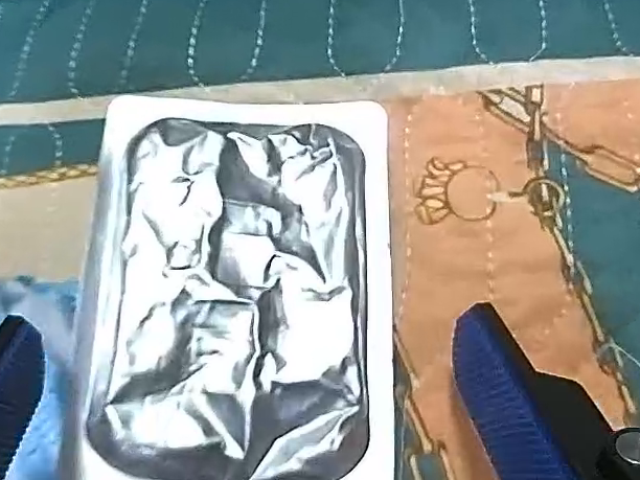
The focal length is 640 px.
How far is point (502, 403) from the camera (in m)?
0.09
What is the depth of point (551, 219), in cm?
13.3
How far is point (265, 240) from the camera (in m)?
0.13
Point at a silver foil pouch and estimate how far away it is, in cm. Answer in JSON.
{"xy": [235, 348], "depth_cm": 12.4}
